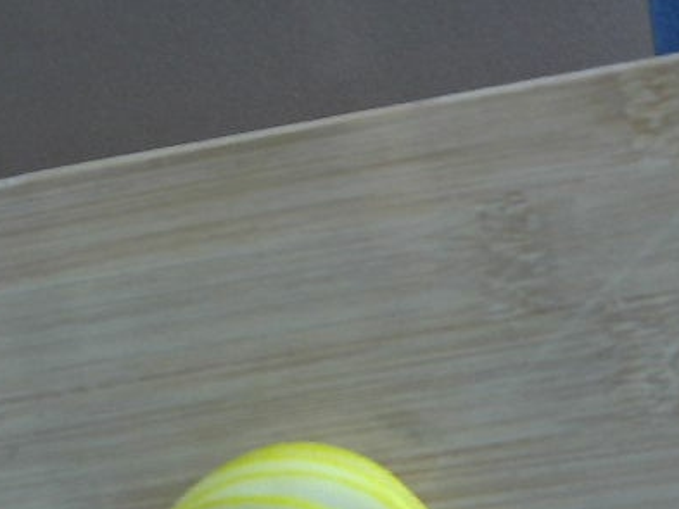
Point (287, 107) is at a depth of 6.6in.
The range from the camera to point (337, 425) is 6.0in.
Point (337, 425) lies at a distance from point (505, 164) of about 2.3in.
